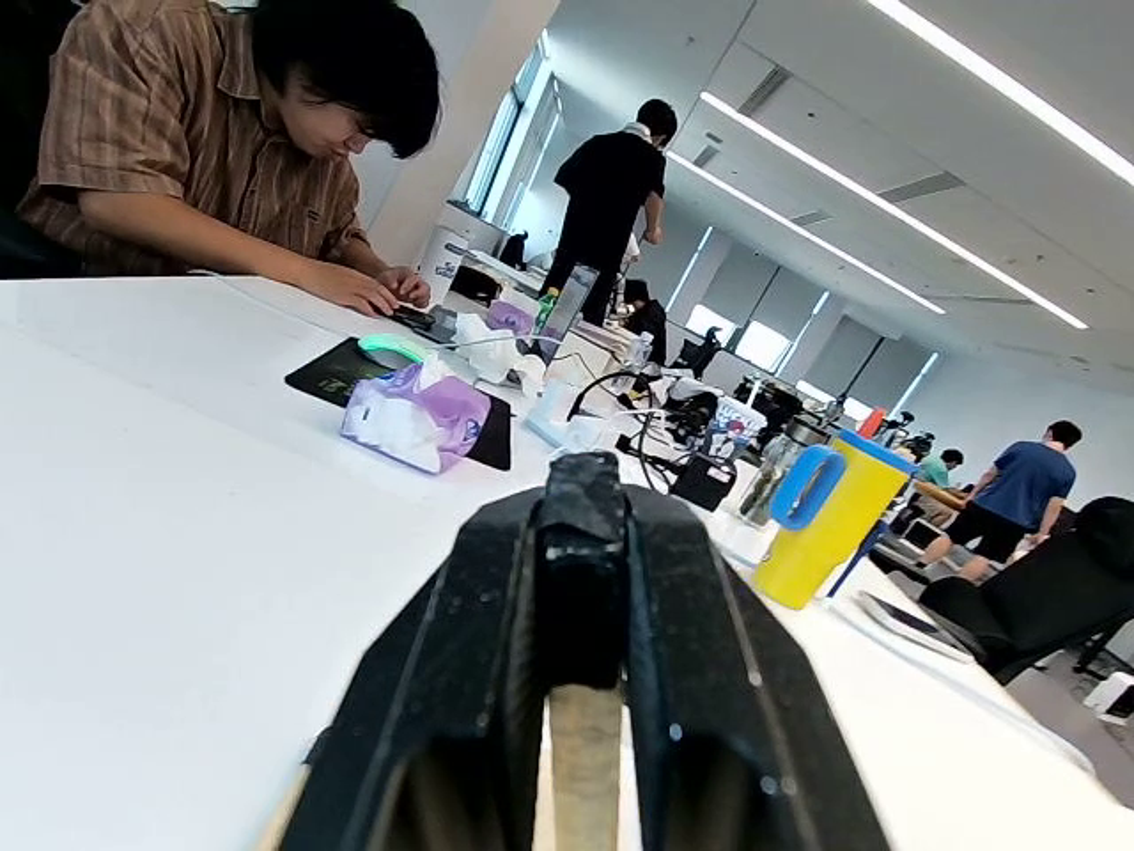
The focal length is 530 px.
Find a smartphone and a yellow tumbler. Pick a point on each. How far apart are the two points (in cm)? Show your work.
Smartphone: pixel (895, 619), depth ≈ 71.2 cm
Yellow tumbler: pixel (840, 486), depth ≈ 57.5 cm
Gap in the image plane ≈ 22.9 cm
Depth gap = 71.2 − 57.5 = 13.7 cm
Total distance = √(gap in the image plane² + depth gap²) = √(22.9² + 13.7²) = 26.7 cm
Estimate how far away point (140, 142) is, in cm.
68.9
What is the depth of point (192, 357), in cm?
48.0
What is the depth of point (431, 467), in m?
0.494
